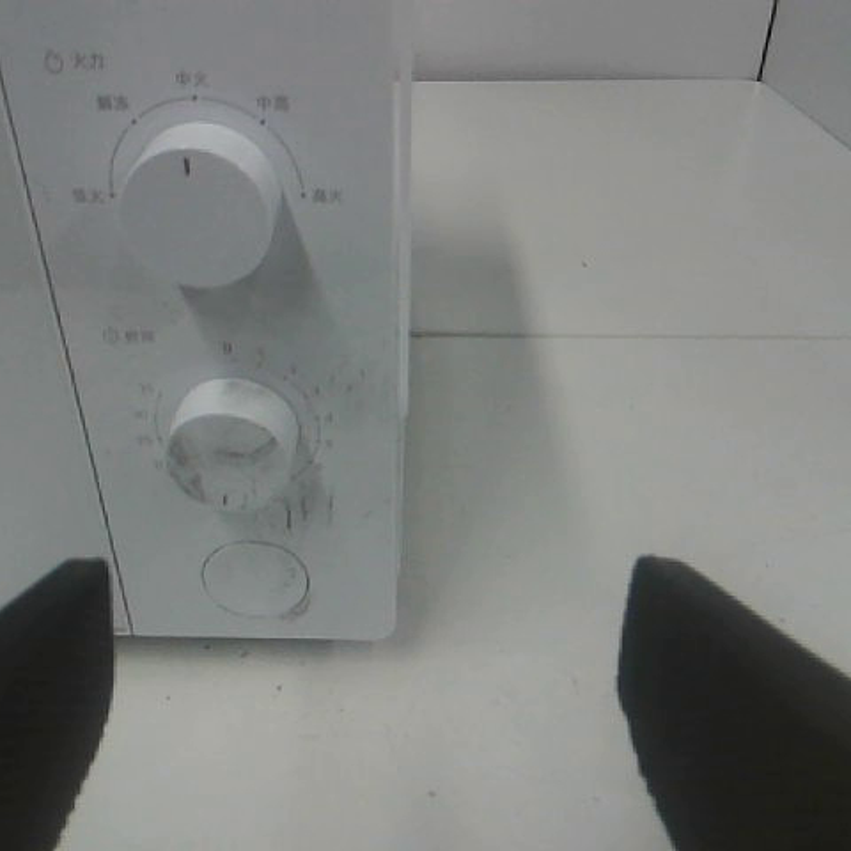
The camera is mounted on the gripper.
To reach the white microwave located at (x=107, y=226), the round button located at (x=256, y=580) would have to move horizontally in the image, toward the left.
To line up with the dial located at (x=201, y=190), the gripper should sidestep left.
Vertical direction in the photo, the round button to the white microwave located at (x=107, y=226): up.
Along the image's vertical axis, the dial is displaced from the round button in this direction: up.
